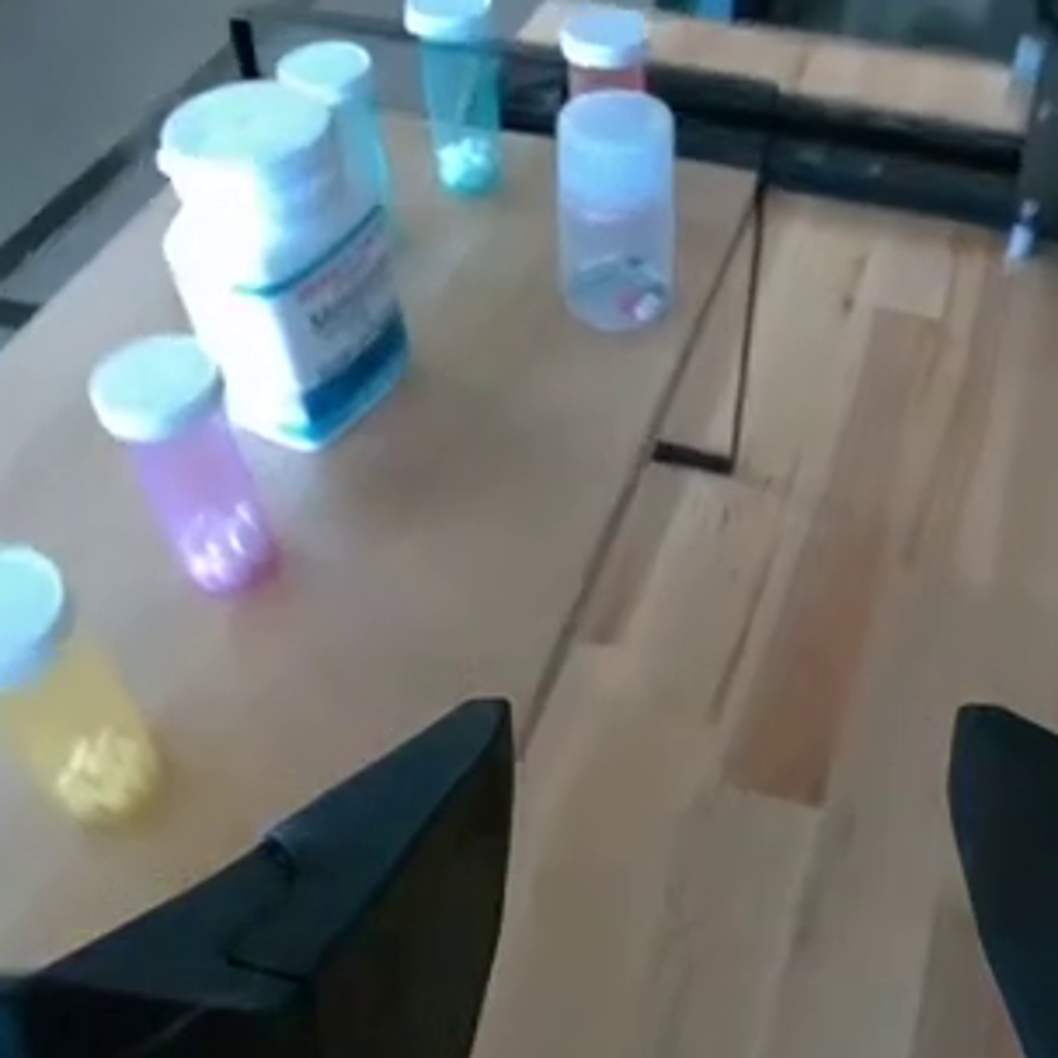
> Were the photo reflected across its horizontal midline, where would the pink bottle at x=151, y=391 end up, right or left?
left
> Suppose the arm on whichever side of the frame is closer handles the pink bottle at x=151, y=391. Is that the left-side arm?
yes
